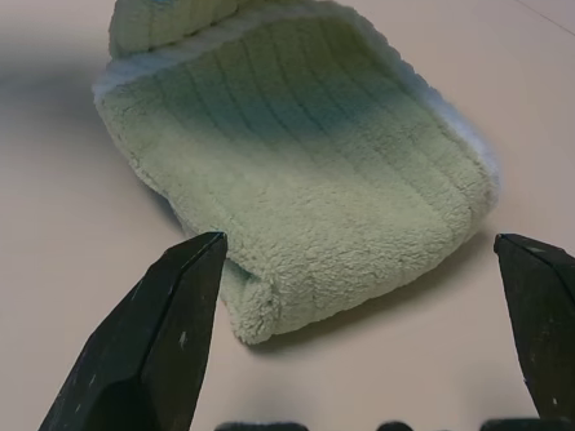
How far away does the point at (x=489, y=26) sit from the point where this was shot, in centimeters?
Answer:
40.9
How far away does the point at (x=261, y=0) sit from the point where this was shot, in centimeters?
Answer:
23.2
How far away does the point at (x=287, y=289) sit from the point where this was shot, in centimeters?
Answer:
16.7
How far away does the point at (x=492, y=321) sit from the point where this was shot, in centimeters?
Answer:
19.4
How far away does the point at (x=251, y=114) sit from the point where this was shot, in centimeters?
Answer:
21.8
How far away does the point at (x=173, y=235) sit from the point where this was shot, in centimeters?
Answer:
21.0
